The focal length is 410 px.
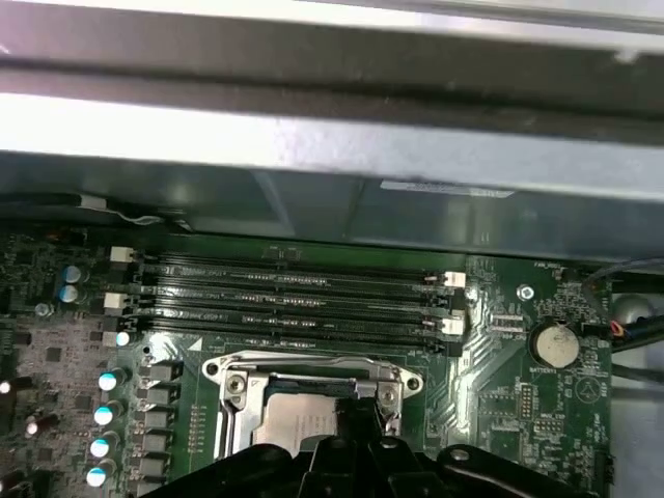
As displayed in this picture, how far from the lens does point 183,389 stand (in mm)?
190

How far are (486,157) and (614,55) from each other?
2.0cm

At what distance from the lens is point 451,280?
0.593ft

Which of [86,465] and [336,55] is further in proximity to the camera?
[86,465]

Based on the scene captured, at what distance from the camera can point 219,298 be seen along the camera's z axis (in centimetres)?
19.3

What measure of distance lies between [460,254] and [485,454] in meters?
0.107

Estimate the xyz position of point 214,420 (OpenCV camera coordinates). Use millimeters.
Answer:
(-53, 77, 189)

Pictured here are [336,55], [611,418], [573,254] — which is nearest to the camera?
[336,55]

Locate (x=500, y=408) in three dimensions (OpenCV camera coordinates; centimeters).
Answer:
(8.1, 7.3, 19.3)

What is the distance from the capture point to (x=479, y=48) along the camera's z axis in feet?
0.160

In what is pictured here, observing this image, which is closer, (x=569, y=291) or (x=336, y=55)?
(x=336, y=55)

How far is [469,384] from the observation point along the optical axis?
0.636ft

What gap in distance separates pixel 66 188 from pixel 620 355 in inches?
10.34

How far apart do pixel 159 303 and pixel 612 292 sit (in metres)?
0.229

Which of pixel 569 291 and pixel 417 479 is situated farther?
pixel 569 291

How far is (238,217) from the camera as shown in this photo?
16.4cm

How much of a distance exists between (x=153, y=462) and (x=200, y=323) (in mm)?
64

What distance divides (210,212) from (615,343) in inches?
8.19

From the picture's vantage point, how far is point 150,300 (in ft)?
0.622

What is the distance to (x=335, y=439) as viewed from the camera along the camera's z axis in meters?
0.115

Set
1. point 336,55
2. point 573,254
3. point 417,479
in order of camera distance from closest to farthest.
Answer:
point 336,55
point 417,479
point 573,254

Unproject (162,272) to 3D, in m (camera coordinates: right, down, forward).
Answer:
(-0.079, 0.009, 0.193)

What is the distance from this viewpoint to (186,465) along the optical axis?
18.7 centimetres
